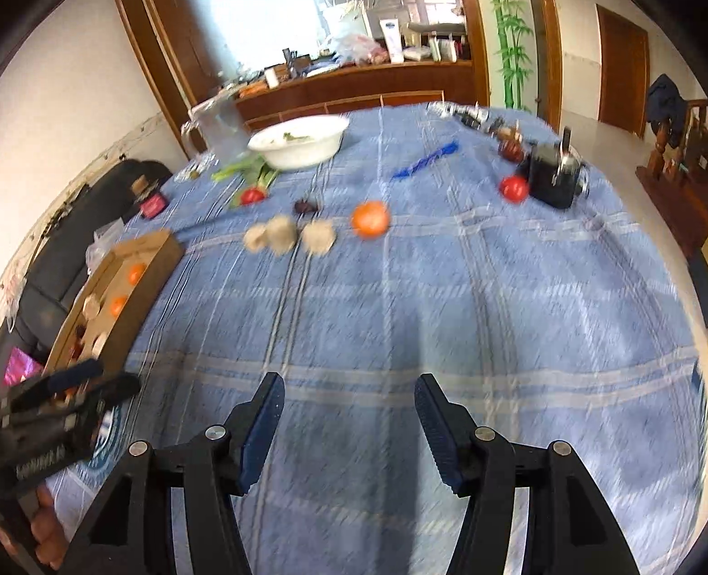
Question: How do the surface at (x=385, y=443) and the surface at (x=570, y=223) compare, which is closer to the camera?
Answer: The surface at (x=385, y=443).

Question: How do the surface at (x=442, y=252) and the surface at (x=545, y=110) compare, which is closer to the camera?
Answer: The surface at (x=442, y=252).

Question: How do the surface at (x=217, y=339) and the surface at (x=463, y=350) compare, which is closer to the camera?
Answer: The surface at (x=463, y=350).

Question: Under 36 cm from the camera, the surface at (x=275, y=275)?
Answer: Yep.

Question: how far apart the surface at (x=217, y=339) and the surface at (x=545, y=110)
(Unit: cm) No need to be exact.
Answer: Around 111 cm.

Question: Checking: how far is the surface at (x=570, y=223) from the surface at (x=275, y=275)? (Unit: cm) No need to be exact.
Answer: Around 30 cm.

